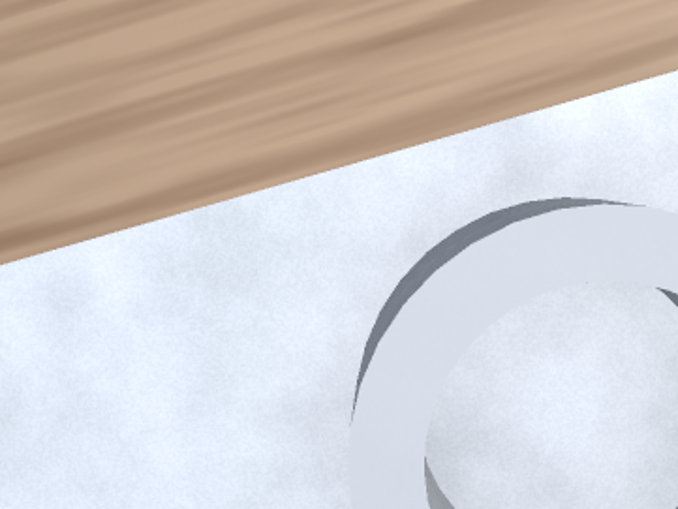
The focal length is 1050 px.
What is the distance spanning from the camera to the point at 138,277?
265 millimetres

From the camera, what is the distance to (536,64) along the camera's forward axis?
0.257 metres

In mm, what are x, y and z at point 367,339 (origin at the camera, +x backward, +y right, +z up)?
(-263, 7, -21)

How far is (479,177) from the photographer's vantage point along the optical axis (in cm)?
25.9

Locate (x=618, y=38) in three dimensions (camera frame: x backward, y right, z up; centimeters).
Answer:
(-25.5, 6.9, 5.3)

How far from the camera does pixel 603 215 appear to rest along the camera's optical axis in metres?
0.210

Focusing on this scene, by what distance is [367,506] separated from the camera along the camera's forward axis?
21.8 cm

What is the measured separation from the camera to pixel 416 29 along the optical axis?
0.845 ft

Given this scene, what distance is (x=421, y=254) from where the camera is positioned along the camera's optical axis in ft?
0.856

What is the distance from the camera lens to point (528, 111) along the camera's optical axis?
0.258 metres

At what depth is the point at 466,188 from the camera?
259 millimetres
